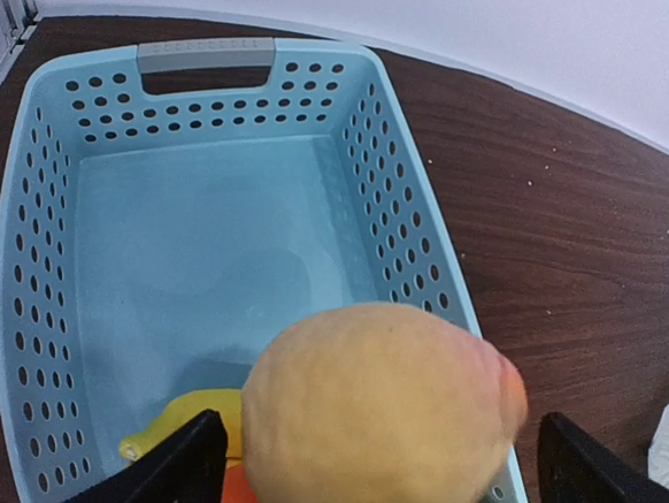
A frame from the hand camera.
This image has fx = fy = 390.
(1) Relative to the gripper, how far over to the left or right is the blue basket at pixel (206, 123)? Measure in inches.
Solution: 4.5 in left to line up with the blue basket at pixel (206, 123).
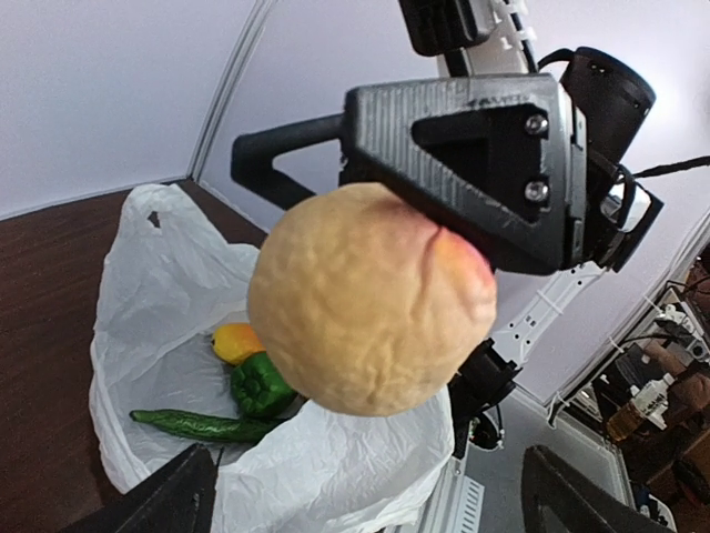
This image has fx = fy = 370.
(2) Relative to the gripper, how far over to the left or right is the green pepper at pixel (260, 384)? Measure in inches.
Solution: 4.6 in left to line up with the green pepper at pixel (260, 384).
